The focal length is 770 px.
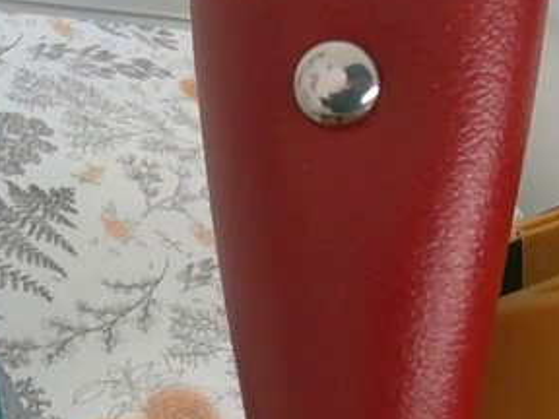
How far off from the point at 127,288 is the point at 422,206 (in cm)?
38.6

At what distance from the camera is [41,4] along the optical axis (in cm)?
59.7

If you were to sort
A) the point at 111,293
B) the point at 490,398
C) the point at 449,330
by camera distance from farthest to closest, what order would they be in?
the point at 111,293
the point at 490,398
the point at 449,330

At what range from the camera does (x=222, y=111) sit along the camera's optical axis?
6.7 centimetres

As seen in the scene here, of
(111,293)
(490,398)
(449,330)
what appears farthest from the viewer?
(111,293)

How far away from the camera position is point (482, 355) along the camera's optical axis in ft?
0.200

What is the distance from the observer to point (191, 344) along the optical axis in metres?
0.422

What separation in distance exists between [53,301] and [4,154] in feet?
0.358

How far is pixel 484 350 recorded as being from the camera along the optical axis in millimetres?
61

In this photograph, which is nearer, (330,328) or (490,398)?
(330,328)

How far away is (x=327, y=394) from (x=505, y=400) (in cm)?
3.0

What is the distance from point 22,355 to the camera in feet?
1.204

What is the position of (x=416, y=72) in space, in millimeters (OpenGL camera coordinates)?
(10, 10, -59)

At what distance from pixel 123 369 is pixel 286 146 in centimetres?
34.8

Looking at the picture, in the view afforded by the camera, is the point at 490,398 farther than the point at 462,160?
Yes

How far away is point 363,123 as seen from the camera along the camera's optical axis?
5.9 cm

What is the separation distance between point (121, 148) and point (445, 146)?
0.472m

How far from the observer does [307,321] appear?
60mm

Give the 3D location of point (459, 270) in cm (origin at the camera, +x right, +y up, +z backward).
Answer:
(1.4, -0.5, -5.8)

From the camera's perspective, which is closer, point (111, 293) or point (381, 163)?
point (381, 163)

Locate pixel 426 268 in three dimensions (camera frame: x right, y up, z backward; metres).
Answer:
(0.011, -0.005, -0.057)

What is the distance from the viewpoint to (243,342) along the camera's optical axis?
0.065 m

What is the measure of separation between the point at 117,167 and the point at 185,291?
0.334 feet
